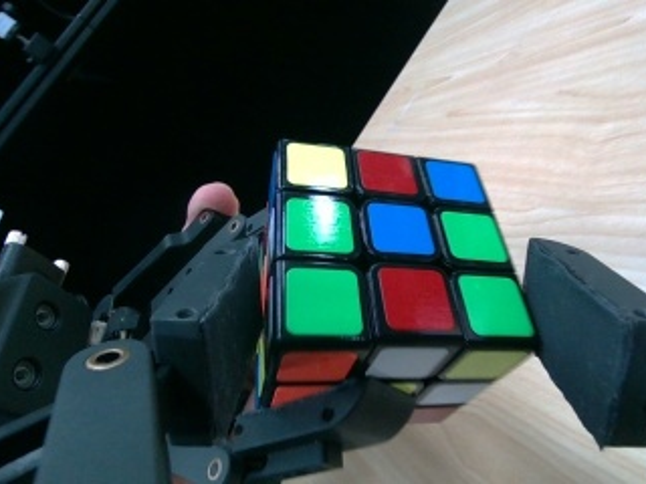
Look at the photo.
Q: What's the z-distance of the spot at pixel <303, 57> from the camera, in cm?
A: roughly 97.3 centimetres
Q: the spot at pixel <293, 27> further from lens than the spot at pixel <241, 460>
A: yep
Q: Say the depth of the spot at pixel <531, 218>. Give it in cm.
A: roughly 24.9 centimetres
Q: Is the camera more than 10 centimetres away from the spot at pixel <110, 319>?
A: yep
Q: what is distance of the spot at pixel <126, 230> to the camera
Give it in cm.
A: roughly 86.7 centimetres
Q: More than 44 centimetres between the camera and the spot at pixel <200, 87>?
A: yep
